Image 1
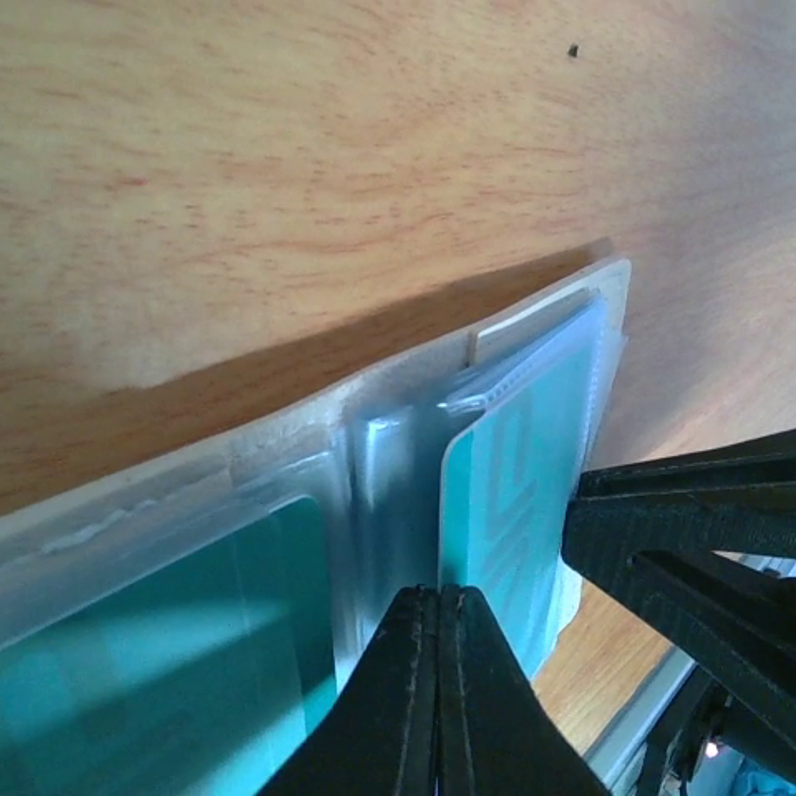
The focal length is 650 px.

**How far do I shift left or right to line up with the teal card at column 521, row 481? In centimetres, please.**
right 1.5 cm

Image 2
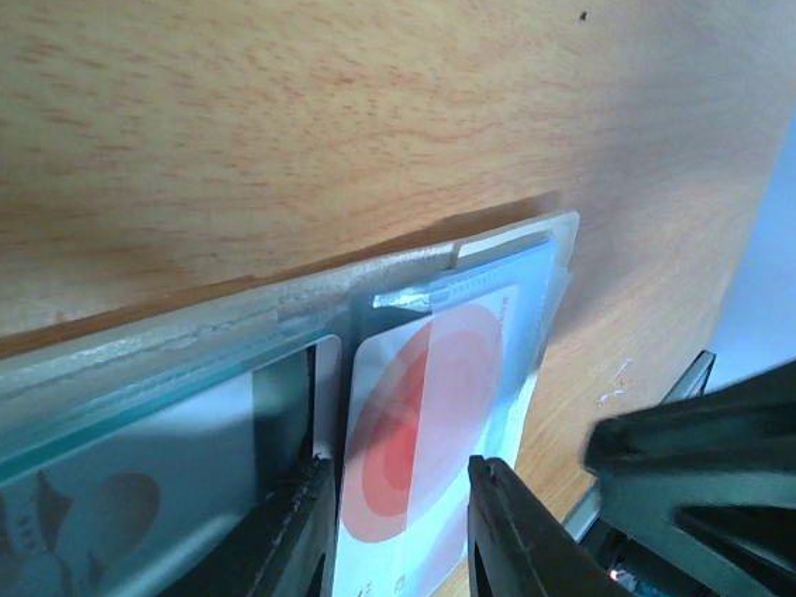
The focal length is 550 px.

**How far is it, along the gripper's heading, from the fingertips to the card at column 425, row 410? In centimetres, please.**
1.9 cm

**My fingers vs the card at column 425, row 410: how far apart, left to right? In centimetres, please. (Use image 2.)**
right 0.5 cm

